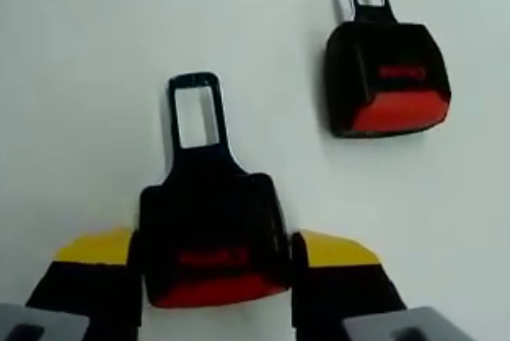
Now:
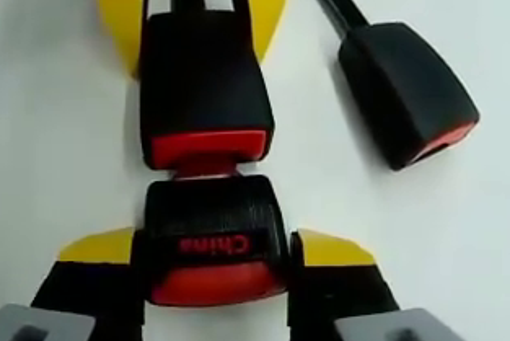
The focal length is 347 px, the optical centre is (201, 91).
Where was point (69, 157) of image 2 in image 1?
out of view
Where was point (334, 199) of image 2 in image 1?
out of view
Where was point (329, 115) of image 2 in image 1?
out of view
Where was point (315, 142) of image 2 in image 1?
out of view
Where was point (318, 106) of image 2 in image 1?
out of view
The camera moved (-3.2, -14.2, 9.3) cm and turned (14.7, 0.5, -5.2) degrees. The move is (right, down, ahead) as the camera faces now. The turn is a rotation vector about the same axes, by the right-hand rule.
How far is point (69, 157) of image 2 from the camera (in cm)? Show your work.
In image 1: out of view, so can't triangulate
Depth ≈ 14.7 cm
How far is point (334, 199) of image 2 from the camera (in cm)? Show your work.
In image 1: out of view, so can't triangulate
Depth ≈ 14.1 cm
